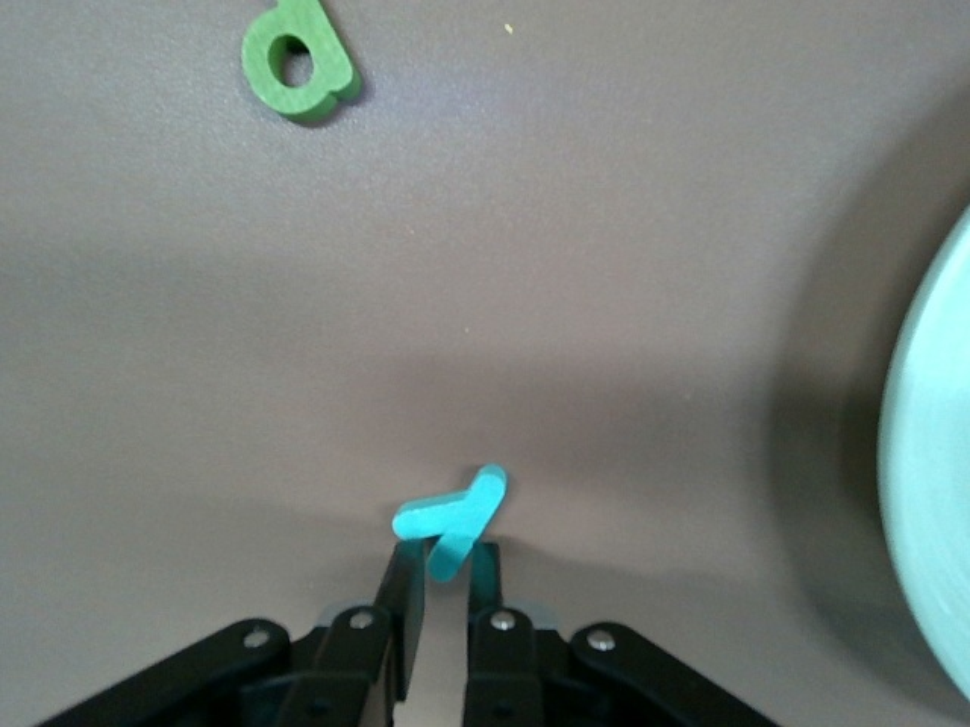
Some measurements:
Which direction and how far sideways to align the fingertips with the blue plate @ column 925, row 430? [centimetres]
10.6 centimetres to the right
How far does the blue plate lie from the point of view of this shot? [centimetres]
12.7 centimetres
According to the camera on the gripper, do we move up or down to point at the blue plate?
up
